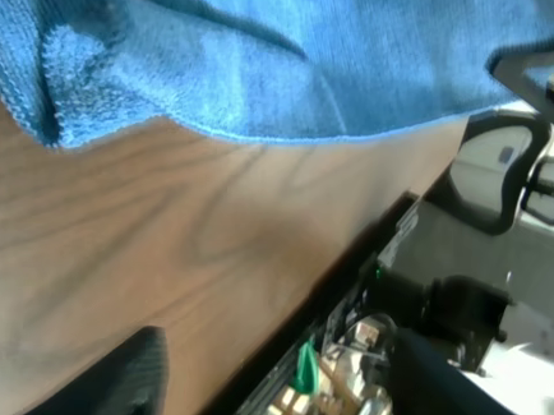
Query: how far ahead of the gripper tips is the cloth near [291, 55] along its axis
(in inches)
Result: 6 inches
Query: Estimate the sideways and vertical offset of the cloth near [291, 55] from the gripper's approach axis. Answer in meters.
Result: Right: 0.01 meters, up: 0.05 meters
